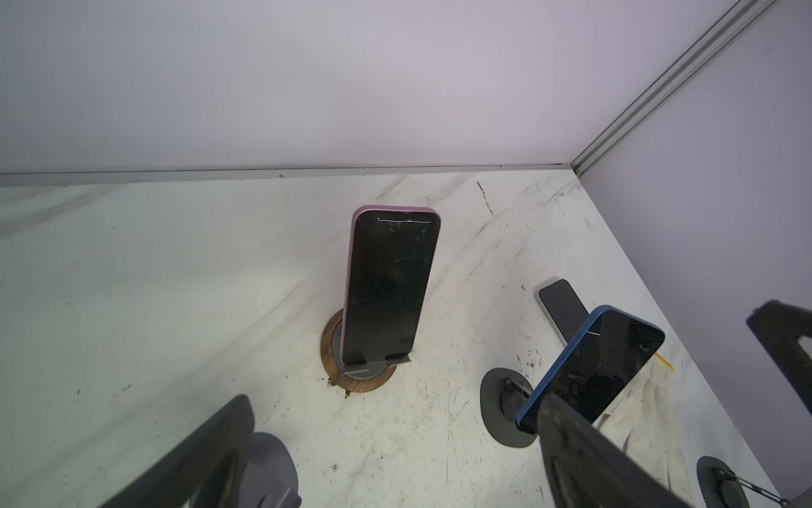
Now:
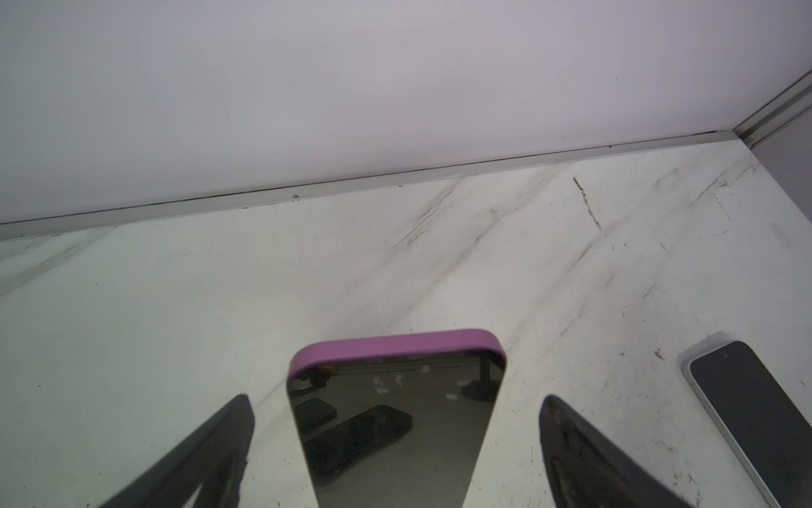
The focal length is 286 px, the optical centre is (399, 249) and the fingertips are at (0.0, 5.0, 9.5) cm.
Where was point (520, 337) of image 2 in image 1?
[444, 276]
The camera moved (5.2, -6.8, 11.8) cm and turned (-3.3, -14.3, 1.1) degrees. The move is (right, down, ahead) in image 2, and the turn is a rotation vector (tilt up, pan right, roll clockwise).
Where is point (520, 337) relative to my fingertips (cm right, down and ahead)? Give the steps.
In image 1: (444, 276)
Lens distortion: small
Without the rotation = (444, 276) rotated by (3.3, 14.3, -1.1) degrees = (522, 259)
Parallax in y = 259 − 337 = -78 px
Pixels from centre = 259 − 249 = 10 px
Depth = (focal length × move down − pixels from centre × move ahead) ÷ parallax = (286 × (-6.8) − 10 × 11.8) ÷ (-78) = (-1944.8 − 118) ÷ (-78) = -2062.8 ÷ (-78) = 26.4 cm
Right of the camera ≈ 11.2 cm
Down from the camera ≈ 7.6 cm
Offset = (right, down, depth) − fingertips = (11.2, 7.6, 26.4) − (0.0, 5.0, 9.5) = (11.2, 2.6, 16.9) cm
Would the fingertips close on that exact spot? no
